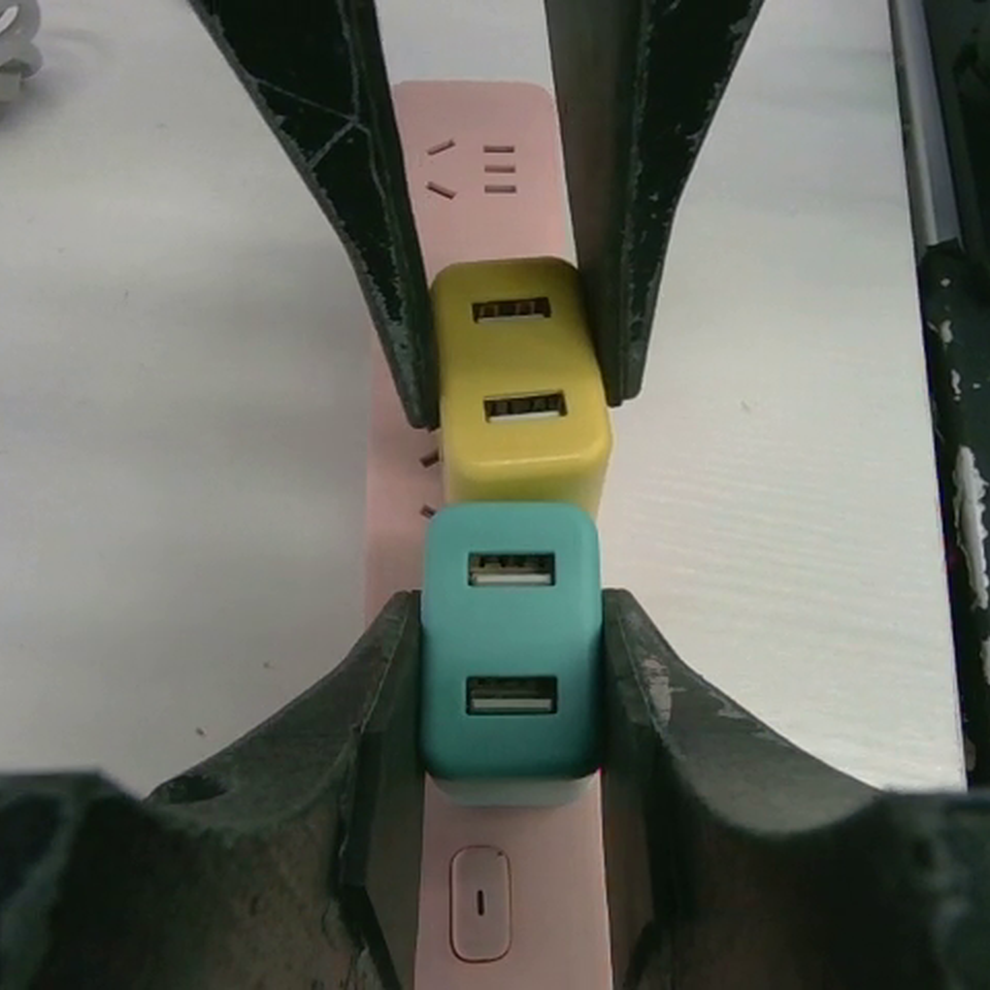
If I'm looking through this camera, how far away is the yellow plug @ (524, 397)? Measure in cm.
around 13 centimeters
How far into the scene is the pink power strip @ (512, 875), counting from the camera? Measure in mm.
around 158 millimeters
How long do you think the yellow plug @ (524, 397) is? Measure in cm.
around 4 centimeters
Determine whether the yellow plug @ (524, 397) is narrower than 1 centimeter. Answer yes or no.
no
